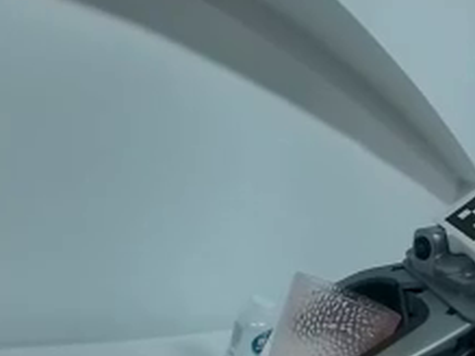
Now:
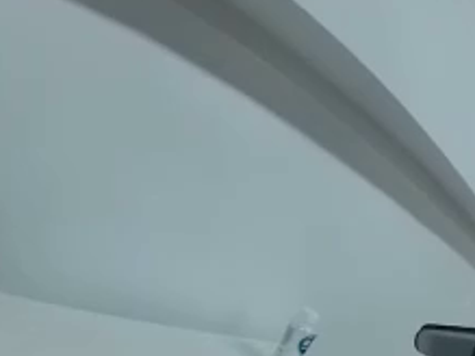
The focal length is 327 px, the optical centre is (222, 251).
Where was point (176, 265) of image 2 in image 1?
[77, 267]
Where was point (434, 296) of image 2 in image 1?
[399, 244]
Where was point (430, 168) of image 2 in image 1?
[389, 95]
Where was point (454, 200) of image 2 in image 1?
[417, 132]
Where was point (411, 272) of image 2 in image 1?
[377, 219]
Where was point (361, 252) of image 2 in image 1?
[317, 207]
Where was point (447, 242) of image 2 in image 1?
[414, 179]
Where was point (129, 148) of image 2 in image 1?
out of view
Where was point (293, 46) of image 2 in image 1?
out of view
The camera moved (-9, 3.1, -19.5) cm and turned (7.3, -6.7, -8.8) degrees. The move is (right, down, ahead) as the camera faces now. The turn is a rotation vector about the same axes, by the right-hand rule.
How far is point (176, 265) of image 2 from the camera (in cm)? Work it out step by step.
Match in image 1: (77, 267)
Lens distortion: too large to triangulate
Estimated depth ≈ 77.0 cm
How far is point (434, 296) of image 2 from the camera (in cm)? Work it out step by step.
Match in image 1: (399, 244)
Lens distortion: too large to triangulate
Estimated depth ≈ 135.7 cm
